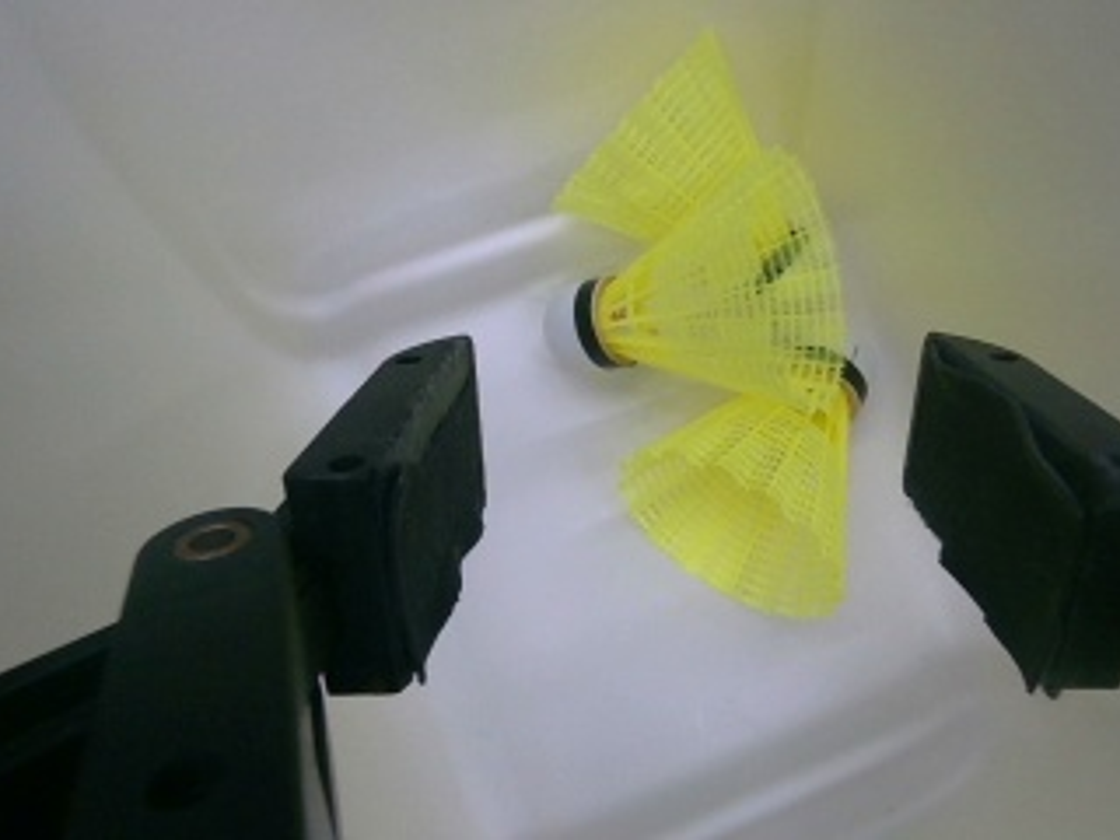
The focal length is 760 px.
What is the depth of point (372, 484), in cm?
7.3
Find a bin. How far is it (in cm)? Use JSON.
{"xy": [229, 187], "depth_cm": 19.2}
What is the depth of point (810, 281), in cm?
21.5
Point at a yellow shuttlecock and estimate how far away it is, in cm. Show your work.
Position in the image: (684, 141)
Endpoints: (603, 227), (733, 90)
Span in the image = √((733 - 603)² + (227 - 90)²) = 189 px
Actual span ≈ 5.0 cm
Depth = focal length × actual span / span in the image = 760 × 5.0 / 189 = 20.1 cm
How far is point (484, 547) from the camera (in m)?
0.22
